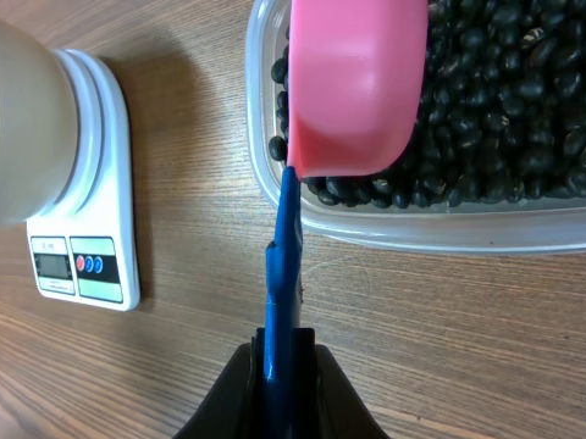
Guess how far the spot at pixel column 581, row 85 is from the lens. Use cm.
14.1 centimetres.
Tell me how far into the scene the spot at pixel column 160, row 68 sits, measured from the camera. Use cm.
30.0 centimetres.
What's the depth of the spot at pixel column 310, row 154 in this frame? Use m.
0.120 metres.
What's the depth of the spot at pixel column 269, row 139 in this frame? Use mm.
161 millimetres.
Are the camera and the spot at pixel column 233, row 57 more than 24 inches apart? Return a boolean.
False
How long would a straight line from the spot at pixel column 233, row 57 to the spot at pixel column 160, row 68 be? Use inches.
2.9 inches.
